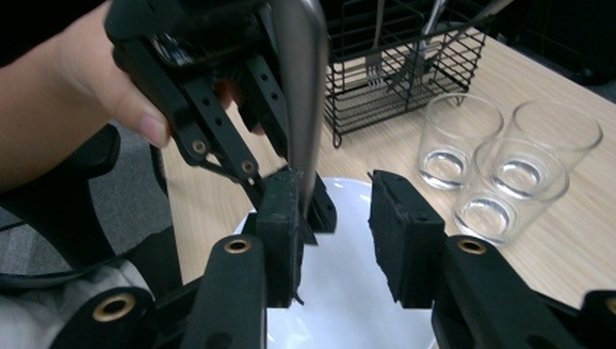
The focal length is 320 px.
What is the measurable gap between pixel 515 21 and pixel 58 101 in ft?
6.00

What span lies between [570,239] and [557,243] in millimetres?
15

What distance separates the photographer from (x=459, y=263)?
0.202 feet

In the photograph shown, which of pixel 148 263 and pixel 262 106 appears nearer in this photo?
pixel 262 106

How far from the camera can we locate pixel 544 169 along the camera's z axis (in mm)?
282

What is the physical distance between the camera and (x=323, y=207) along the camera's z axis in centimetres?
15.1

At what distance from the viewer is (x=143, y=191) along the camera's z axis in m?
1.23

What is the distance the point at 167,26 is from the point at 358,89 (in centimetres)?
36.3

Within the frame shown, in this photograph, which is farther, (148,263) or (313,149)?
(148,263)

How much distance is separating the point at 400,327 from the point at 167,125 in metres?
0.24

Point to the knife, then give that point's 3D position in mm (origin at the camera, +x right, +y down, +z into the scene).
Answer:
(301, 87), at (-2, -27, 97)

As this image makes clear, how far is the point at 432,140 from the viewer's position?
0.32 metres

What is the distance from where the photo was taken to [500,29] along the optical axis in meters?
1.49

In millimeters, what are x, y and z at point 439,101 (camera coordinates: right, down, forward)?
(142, -78, 338)

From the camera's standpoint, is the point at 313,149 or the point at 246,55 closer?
the point at 313,149

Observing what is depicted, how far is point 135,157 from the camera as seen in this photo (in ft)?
4.42

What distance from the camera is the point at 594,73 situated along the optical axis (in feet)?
4.71

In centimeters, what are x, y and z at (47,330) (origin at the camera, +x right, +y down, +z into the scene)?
(-22.9, 13.8, 27.6)
